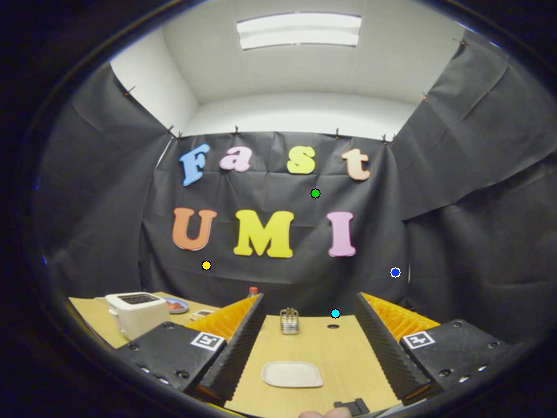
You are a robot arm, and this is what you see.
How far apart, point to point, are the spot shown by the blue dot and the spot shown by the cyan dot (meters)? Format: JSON {"value_m": 0.466}
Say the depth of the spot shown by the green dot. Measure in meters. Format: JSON {"value_m": 1.178}
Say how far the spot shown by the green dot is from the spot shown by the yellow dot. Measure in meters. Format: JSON {"value_m": 0.870}
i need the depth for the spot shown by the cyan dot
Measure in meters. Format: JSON {"value_m": 0.916}
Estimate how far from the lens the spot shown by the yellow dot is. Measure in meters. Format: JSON {"value_m": 1.054}
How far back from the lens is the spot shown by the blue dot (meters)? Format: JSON {"value_m": 0.885}
